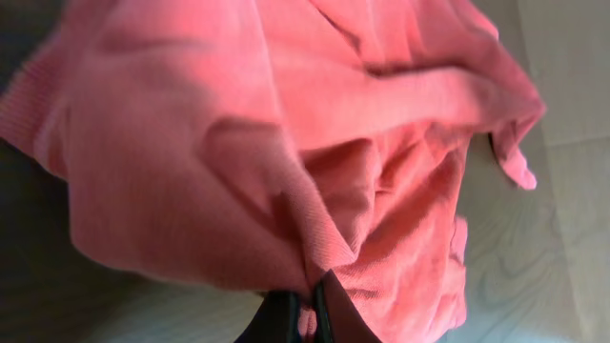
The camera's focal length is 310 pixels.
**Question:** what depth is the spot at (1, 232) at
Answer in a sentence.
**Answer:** Its depth is about 83 mm.

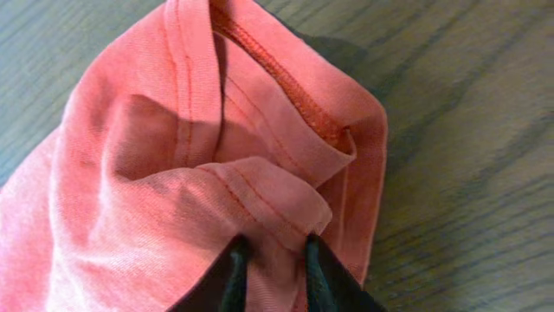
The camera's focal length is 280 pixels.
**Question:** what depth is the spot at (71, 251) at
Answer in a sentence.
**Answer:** Its depth is about 94 mm.

